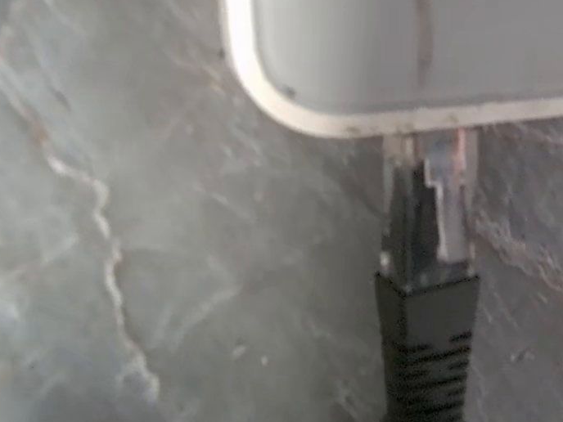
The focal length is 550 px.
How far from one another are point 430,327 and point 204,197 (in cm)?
3.6

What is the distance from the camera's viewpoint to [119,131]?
79mm

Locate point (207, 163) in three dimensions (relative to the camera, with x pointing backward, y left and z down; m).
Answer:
(-0.082, 0.009, -0.007)

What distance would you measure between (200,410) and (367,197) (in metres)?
0.039

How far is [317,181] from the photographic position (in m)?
0.086

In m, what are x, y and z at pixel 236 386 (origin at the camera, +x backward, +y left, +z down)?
(-0.091, 0.005, 0.024)

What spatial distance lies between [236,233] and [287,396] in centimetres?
2.7

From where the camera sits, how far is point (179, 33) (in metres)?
0.077

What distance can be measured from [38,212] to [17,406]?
0.97 inches

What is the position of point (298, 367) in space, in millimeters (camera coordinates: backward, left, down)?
(-93, -4, 23)

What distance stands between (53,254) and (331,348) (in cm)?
4.2

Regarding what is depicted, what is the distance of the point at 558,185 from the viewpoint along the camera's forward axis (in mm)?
94

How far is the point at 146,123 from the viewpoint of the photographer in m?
0.080

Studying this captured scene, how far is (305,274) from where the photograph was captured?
0.089 metres

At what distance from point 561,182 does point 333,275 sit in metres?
0.046

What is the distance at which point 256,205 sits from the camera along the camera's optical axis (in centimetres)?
8.5

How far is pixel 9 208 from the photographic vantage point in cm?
8.0

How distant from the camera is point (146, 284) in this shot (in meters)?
0.085
